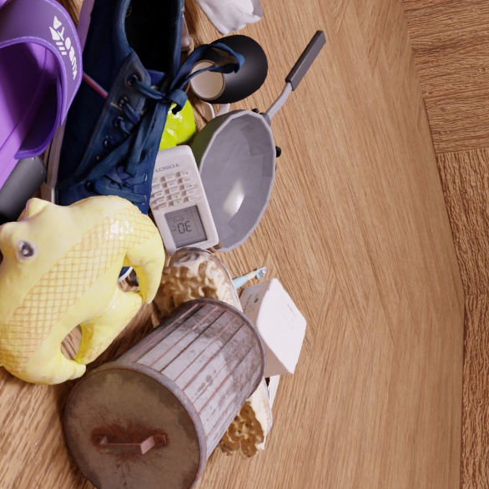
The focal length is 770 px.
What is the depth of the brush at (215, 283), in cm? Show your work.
Edges: (170, 255), (262, 450)
Real size parallel to the image plane ≈ 24.5 cm
Size in the image = sqrt((262 - 170)^2 + (450 - 255)^2) = 216 px
Depth = focal length * real size / size in the image = 770 * 24.5 / 216 = 87.3 cm
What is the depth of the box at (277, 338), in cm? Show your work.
Edges: (242, 291), (274, 398)
Real size parallel to the image plane ≈ 15.4 cm
Size in the image = sqrt((274 - 242)^2 + (398 - 291)^2) = 112 px
Depth = focal length * real size / size in the image = 770 * 15.4 / 112 = 105.9 cm
